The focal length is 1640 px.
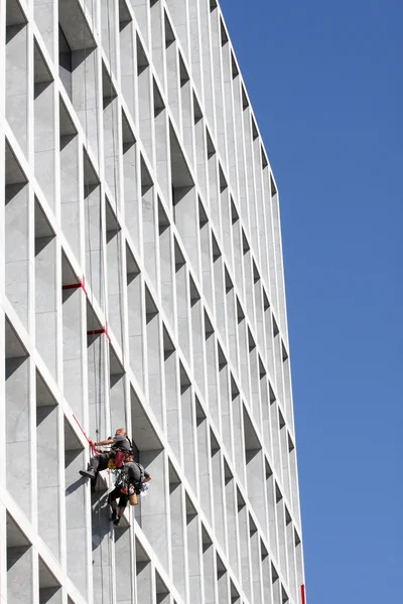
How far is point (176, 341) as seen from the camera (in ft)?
199

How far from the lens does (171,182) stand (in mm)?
67625

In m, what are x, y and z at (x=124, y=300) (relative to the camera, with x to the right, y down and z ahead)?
(-2.49, -0.05, 53.12)

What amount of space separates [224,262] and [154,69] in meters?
13.1

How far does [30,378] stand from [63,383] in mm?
4476

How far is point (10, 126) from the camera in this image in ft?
144

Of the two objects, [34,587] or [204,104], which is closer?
[34,587]

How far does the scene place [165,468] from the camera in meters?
56.4

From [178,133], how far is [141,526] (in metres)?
17.9

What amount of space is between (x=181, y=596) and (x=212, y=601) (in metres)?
5.94

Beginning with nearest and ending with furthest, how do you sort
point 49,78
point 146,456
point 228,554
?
1. point 49,78
2. point 146,456
3. point 228,554

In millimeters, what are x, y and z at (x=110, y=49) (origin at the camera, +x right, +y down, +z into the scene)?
(-3076, -8514, 55406)

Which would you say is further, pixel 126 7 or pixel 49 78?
pixel 126 7

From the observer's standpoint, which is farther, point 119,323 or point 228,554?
point 228,554

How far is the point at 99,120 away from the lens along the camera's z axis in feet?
171

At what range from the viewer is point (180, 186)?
6875cm

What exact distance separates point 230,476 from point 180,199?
11.9m

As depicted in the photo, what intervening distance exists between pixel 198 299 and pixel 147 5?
11990 mm

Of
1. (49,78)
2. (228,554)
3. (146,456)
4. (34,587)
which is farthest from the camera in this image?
(228,554)

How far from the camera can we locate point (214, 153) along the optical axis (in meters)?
74.4

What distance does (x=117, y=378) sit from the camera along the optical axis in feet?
169

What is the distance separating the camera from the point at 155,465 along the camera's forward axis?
2211 inches

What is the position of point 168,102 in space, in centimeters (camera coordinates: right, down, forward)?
(-130, -794, 6519)
